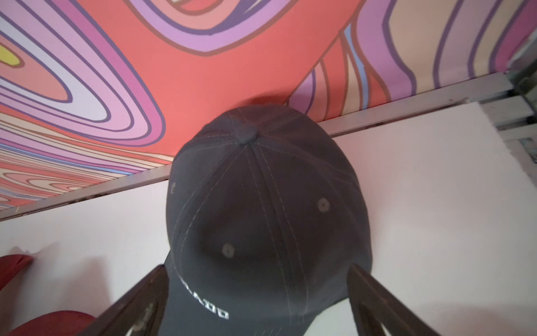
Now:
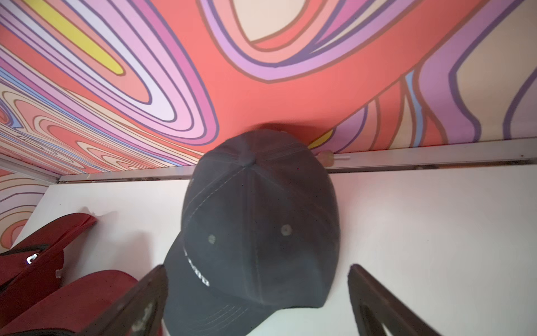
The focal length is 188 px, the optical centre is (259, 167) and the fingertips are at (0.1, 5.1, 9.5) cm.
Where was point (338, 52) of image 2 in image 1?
[274, 8]
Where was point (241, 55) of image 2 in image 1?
[167, 23]
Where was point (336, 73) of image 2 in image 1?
[277, 35]
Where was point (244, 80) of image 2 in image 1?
[179, 55]
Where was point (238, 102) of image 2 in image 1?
[179, 85]
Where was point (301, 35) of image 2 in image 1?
out of view
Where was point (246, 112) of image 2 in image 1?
[193, 96]
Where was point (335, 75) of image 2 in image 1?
[276, 37]
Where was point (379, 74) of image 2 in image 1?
[319, 32]
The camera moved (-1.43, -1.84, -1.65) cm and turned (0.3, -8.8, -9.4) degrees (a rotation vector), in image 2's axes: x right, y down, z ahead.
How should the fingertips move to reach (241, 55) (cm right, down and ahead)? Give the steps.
Match in image 1: (167, 23)
Lens distortion: small
Without the rotation = (167, 23) rotated by (-0.3, 8.8, 9.4) degrees = (223, 22)
Parallax in y = 22 - 55 = -33 px
Pixels from centre = 22 - 167 = -145 px
Depth = (focal length * move down - pixels from centre * move ahead) / parallax = (188 * (-1.84) - (-145) * (-1.65)) / (-33) = (-345.92 - 239.25) / (-33) = -585.17 / (-33) = 17.7 cm
Right of the camera ~ -1.7 cm
Down from the camera ~ -9.8 cm
Offset = (right, down, depth) - fingertips = (-1.7, -9.8, 17.7) - (0.1, 5.1, 9.5) = (-1.8, -14.9, 8.2) cm
Between the fingers? no
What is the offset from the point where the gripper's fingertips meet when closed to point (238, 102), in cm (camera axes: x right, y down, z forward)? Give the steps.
Match in image 1: (179, 85)
Lens distortion: small
Without the rotation = (179, 85) rotated by (-0.3, 8.8, 9.4) degrees = (225, 81)
Parallax in y = 81 - 102 = -21 px
Pixels from centre = 81 - 167 = -86 px
Depth = (focal length * move down - pixels from centre * move ahead) / parallax = (188 * (-1.84) - (-86) * (-1.65)) / (-21) = (-345.92 - 141.9) / (-21) = -487.82 / (-21) = 23.2 cm
Right of the camera ~ -2.6 cm
Down from the camera ~ -7.5 cm
Offset = (right, down, depth) - fingertips = (-2.6, -7.5, 23.2) - (0.1, 5.1, 9.5) = (-2.7, -12.6, 13.7) cm
Between the fingers? no
